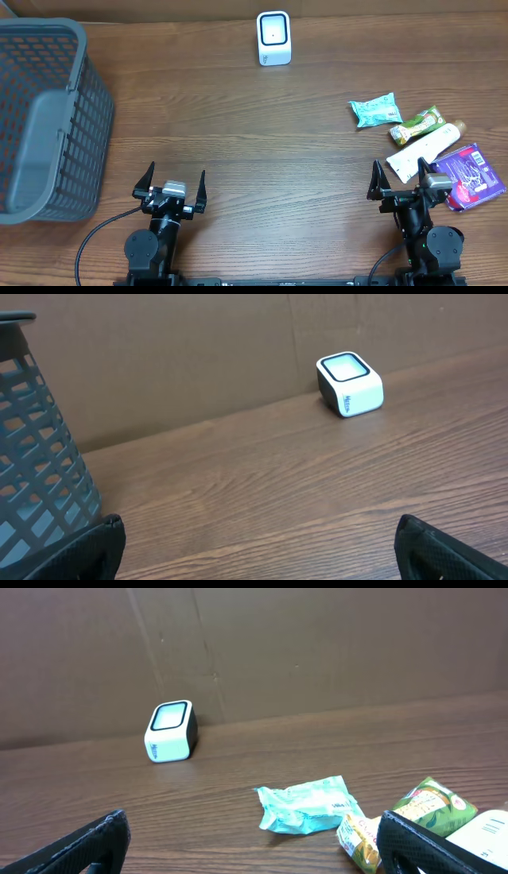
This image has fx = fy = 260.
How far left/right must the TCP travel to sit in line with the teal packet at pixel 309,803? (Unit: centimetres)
7.1 centimetres to the right

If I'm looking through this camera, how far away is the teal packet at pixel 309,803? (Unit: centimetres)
32.1 centimetres

